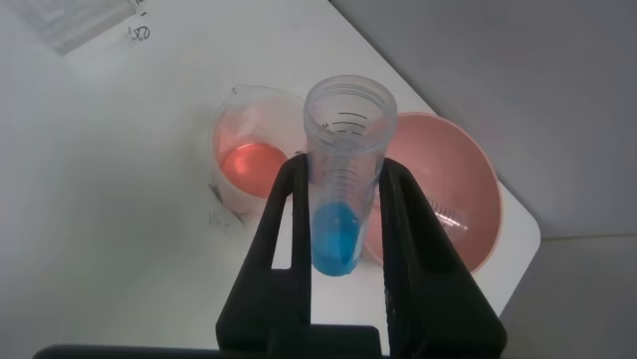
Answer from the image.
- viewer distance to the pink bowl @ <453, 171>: 319 millimeters
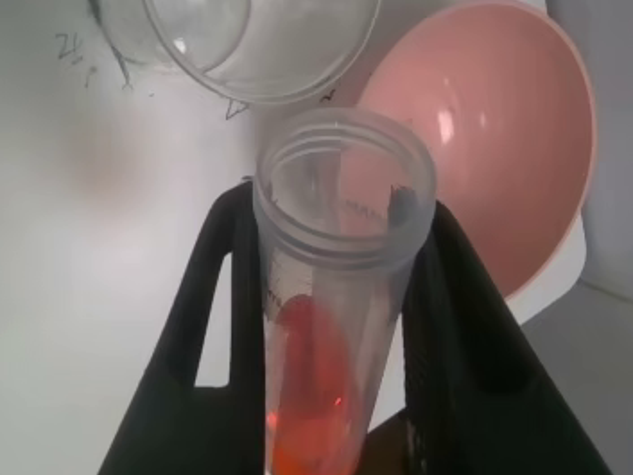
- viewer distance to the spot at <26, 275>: 261 millimeters
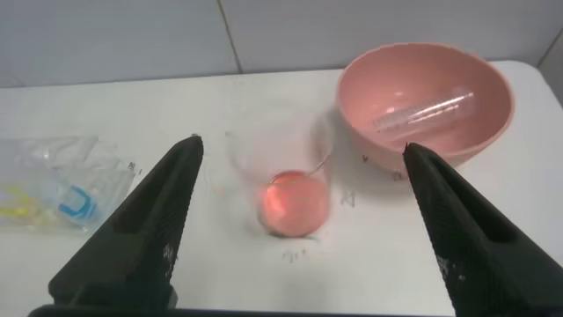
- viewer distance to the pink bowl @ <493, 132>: 232 millimeters
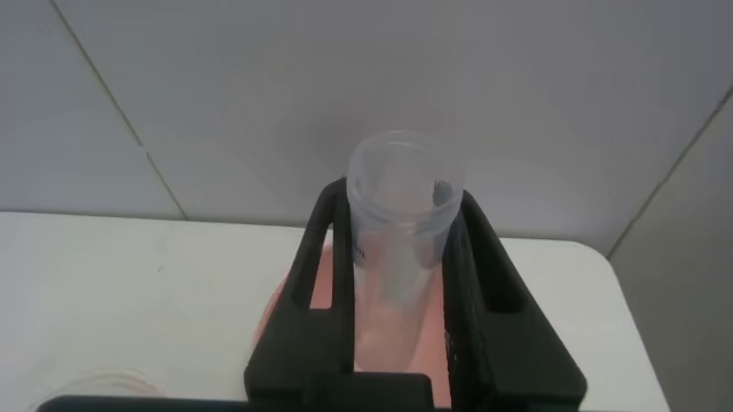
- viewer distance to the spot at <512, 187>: 288 millimeters
